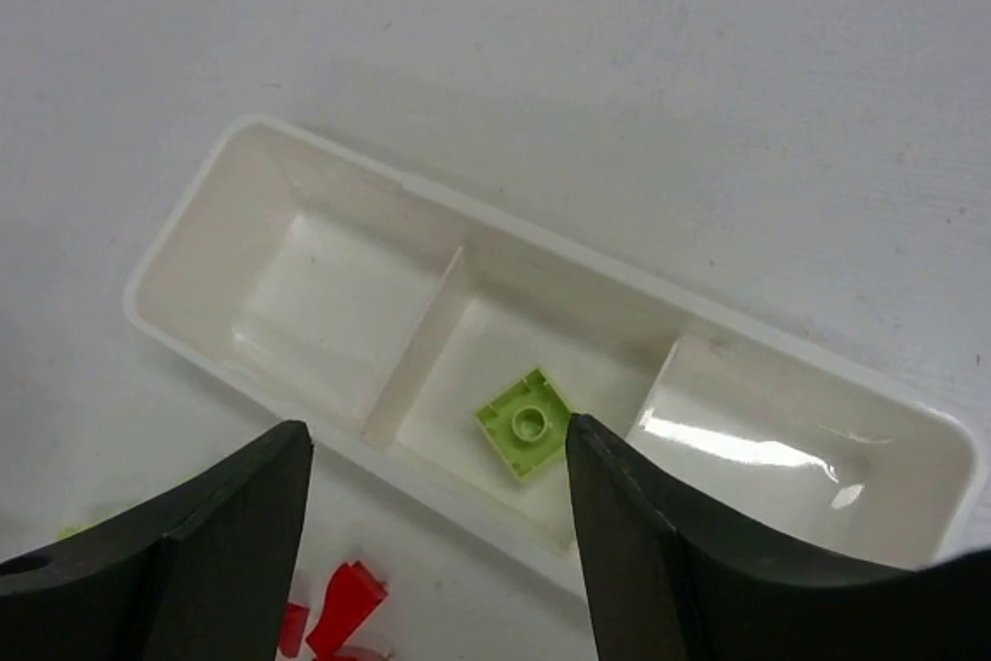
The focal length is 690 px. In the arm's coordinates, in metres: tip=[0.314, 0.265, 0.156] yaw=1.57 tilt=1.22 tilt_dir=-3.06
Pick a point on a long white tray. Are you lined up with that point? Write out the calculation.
Long white tray: pixel (367, 300)
Going straight down, the gripper lands at: (525, 497)
Gap right in the image ~ -0.067 m
Gap up in the image ~ 0.089 m
Image right, in the arm's axes = (cos(yaw), sin(yaw)) = (cos(1.57), sin(1.57)) = (0.001, 1.000)
Image up, in the arm's axes = (-sin(yaw), cos(yaw)) = (-1.000, 0.001)
Move = gap right * image right + gap up * image up = -0.067 * (0.001, 1.000) + 0.089 * (-1.000, 0.001) = (-0.089, -0.067) m
Goal = tip + move = (0.314, 0.265) + (-0.089, -0.067) = (0.225, 0.198) m
Length of the move = sqrt((-0.089)**2 + (-0.067)**2) = 0.111 m
Lined up (within 0.02 m)? 0.111 >= 0.02, so no
